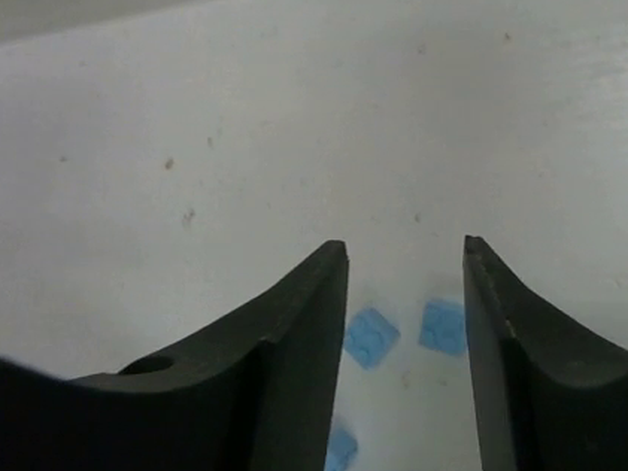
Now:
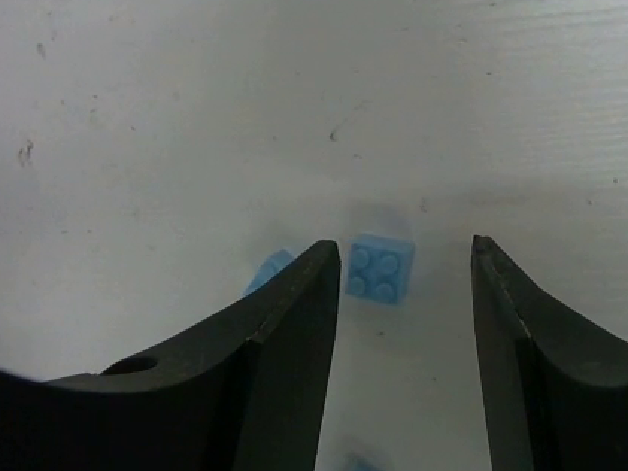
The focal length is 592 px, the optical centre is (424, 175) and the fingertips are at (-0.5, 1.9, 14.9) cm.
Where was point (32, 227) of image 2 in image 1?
[184, 276]
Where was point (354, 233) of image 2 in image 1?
[429, 296]
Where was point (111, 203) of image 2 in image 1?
[245, 261]
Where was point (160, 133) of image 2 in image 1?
[288, 210]
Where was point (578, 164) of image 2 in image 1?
[609, 252]
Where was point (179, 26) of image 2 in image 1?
[311, 129]
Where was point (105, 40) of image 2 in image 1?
[256, 138]
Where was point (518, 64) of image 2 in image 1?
[562, 169]
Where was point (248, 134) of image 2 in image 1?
[353, 215]
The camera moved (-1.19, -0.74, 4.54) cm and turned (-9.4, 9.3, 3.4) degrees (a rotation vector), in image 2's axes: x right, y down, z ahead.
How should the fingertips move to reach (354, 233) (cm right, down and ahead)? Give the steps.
In image 1: (429, 296)
Lens distortion: small
Corrected for the turn = (429, 296) rotated by (9.4, -9.3, -3.4) degrees = (337, 200)
Parallax in y = 200 - 233 = -33 px
Pixels from centre = 200 - 175 = 25 px
Depth = (focal length × move down - pixels from centre × move ahead) / parallax = (592 × (-0.74) - 25 × 4.54) / (-33) = (-438.08 - 113.5) / (-33) = -551.58 / (-33) = 16.7 cm
Right of the camera = (x - centre x) × depth / focal length = (354 - 424) × 16.7 / 592 = -2.0 cm
Down from the camera = (y - centre y) × depth / focal length = (233 - 175) × 16.7 / 592 = 1.6 cm
From the fingertips = (right, down, depth) - fingertips = (-2.0, 1.6, 16.7) - (-0.5, 1.9, 14.9) = (-1.5, -0.3, 1.8) cm
Between the fingers? maybe
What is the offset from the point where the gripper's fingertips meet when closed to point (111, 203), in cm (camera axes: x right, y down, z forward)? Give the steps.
In image 1: (245, 261)
Lens distortion: small, but the point shifts too little to triangulate reliably
Depth ≈ 19.0 cm
Right of the camera ≈ -10.2 cm
Down from the camera ≈ 0.9 cm
From the fingertips = (right, down, depth) - fingertips = (-10.2, 0.9, 19.0) - (-0.5, 1.9, 14.9) = (-9.7, -1.0, 4.1) cm
Between the fingers? no
